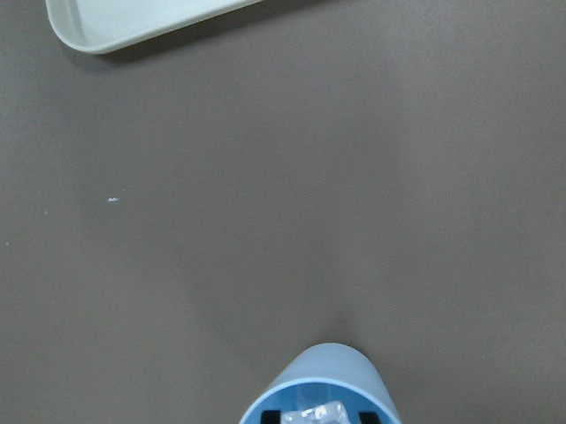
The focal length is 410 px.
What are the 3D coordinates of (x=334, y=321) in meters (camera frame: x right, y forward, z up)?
(0.030, 0.246, -0.067)

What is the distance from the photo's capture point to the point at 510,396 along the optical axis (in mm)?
227

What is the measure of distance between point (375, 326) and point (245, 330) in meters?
0.080

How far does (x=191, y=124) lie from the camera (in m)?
0.264

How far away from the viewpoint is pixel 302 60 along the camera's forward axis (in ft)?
0.824

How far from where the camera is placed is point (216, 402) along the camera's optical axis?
258mm

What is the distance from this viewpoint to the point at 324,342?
9.70 inches

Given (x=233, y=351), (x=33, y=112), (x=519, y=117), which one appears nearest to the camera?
(x=519, y=117)

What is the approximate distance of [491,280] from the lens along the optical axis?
0.755 ft

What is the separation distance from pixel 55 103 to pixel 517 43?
295mm

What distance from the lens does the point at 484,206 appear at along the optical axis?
9.11 inches

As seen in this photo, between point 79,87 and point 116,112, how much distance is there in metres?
0.033

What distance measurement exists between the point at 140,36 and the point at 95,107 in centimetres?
5.6

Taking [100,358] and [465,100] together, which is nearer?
[465,100]

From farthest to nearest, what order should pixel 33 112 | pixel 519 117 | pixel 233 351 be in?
pixel 33 112, pixel 233 351, pixel 519 117

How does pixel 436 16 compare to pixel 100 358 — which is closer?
pixel 436 16

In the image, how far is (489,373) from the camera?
229mm

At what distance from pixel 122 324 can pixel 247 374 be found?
0.090m

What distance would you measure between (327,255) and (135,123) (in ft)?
0.501

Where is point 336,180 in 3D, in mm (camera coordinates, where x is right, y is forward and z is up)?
(32, 246, 18)

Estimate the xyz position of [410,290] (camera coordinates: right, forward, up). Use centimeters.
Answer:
(7.4, 23.8, -4.6)

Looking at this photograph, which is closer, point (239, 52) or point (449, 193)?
point (449, 193)

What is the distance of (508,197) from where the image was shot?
0.229 m
